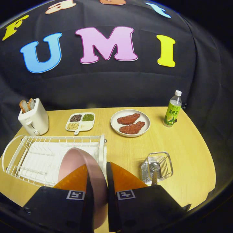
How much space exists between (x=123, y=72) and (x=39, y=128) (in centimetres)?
58.0

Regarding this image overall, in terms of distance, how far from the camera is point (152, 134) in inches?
18.81

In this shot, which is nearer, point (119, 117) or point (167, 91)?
point (119, 117)

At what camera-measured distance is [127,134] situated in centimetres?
46.3

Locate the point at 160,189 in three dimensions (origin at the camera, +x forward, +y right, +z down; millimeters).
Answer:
(62, 40, 68)

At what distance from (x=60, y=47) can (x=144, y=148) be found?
0.725 meters

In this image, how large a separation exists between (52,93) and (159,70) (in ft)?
2.369

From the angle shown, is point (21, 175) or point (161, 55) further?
point (161, 55)

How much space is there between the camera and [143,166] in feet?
1.055

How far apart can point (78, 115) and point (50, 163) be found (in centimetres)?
33.1

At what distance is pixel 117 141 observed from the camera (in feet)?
1.473

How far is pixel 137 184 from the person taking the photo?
0.263 ft

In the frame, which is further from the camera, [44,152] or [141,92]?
[141,92]

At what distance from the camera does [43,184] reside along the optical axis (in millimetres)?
242

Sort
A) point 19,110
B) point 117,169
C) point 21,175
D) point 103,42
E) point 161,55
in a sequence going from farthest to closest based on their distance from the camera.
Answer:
point 19,110
point 161,55
point 103,42
point 21,175
point 117,169

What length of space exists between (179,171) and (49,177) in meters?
0.500

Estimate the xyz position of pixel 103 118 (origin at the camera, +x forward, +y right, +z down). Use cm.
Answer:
(57.6, -6.9, 1.1)

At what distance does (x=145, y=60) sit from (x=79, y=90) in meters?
0.458

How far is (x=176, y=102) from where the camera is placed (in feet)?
1.392

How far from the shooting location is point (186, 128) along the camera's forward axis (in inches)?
19.60

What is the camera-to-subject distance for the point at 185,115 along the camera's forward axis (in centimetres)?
58.4

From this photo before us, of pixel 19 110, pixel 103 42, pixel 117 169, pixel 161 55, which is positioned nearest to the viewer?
pixel 117 169

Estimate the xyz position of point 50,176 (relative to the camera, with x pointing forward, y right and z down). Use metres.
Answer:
(0.277, -0.238, 0.258)
